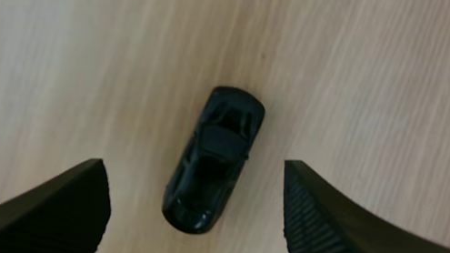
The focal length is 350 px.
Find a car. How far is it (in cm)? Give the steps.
Position in the image: (213, 160)
Edge pixels: (179, 230), (245, 91)
Size in the image = sqrt((245 - 179)^2 + (230 - 91)^2) = 154 px
Real size ≈ 7.2 cm
Distance from the camera = focal length * real size / size in the image = 350 * 7.2 / 154 = 16.4 cm
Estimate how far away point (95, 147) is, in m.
0.174
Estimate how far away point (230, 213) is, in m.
0.179
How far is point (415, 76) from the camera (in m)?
0.176
